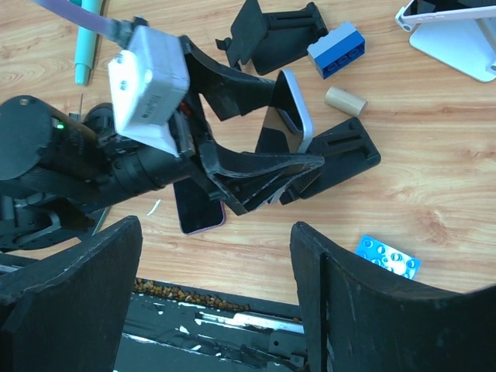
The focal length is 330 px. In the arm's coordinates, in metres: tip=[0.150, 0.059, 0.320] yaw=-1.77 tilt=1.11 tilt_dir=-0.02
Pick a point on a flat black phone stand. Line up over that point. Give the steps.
Flat black phone stand: pixel (343, 149)
Going straight down, the gripper lands at: (306, 242)
Offset right in the image: about 0.055 m
Offset up in the image: about 0.105 m
Image right, in the arm's axes = (cos(yaw), sin(yaw)) = (cos(-1.77), sin(-1.77)) = (-0.198, -0.980)
Image up, in the arm's axes = (-sin(yaw), cos(yaw)) = (0.980, -0.198)
Move = offset right * image right + offset up * image up = 0.055 * (-0.198, -0.980) + 0.105 * (0.980, -0.198) = (0.092, -0.075) m
Target = tip + move = (0.150, 0.059) + (0.092, -0.075) = (0.242, -0.016) m
Distance to move = sqrt(0.092^2 + (-0.075)^2) = 0.119 m
Lined up to begin with (within 0.02 m)? 0.119 >= 0.02, so no
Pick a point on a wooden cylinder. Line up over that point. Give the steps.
Wooden cylinder: pixel (346, 101)
Going straight down, the gripper lands at: (306, 242)
Offset right in the image: about 0.062 m
Offset up in the image: about 0.177 m
Image right, in the arm's axes = (cos(yaw), sin(yaw)) = (cos(-1.77), sin(-1.77)) = (-0.198, -0.980)
Image up, in the arm's axes = (-sin(yaw), cos(yaw)) = (0.980, -0.198)
Move = offset right * image right + offset up * image up = 0.062 * (-0.198, -0.980) + 0.177 * (0.980, -0.198) = (0.161, -0.096) m
Target = tip + move = (0.150, 0.059) + (0.161, -0.096) = (0.311, -0.037) m
Distance to move = sqrt(0.161^2 + (-0.096)^2) = 0.187 m
Lined up to begin with (within 0.02 m)? 0.187 >= 0.02, so no
